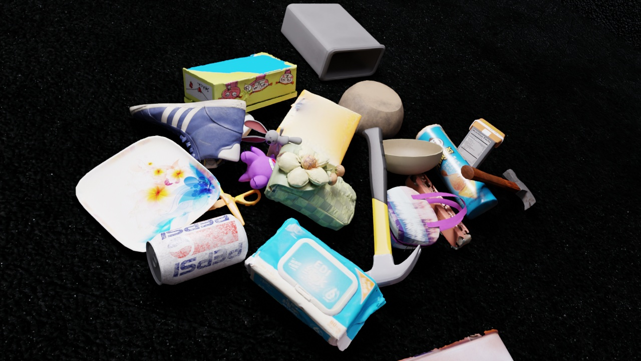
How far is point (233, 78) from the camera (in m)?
0.94
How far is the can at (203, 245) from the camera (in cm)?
69.7
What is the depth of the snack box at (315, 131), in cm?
96.3
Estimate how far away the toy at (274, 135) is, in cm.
86.4
